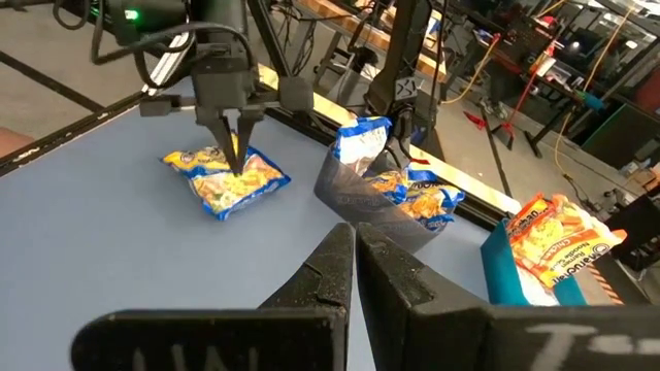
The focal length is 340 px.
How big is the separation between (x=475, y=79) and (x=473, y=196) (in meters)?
3.620

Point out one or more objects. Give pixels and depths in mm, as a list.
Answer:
- yellow-and-blue noodle packet (225, 177): 418 mm

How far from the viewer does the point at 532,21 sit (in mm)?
3307

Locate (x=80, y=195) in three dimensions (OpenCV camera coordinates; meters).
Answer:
(-0.259, 0.011, 0.352)

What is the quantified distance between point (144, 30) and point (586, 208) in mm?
3981

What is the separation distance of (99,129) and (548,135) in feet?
16.186

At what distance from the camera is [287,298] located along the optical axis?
2.41 inches

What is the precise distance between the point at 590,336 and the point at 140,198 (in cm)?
42.0

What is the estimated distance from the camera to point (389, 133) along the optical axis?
57.1 centimetres

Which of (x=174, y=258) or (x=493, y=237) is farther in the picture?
(x=493, y=237)

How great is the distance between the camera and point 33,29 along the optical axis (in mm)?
1835

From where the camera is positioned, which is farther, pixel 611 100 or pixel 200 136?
pixel 611 100

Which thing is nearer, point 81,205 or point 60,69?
point 81,205

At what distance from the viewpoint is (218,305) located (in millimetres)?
331

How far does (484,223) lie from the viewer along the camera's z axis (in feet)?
2.116

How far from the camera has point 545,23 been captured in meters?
3.332

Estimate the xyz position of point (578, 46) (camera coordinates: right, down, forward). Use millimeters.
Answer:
(2748, -1505, 3646)

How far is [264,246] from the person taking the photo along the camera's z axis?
0.406 meters
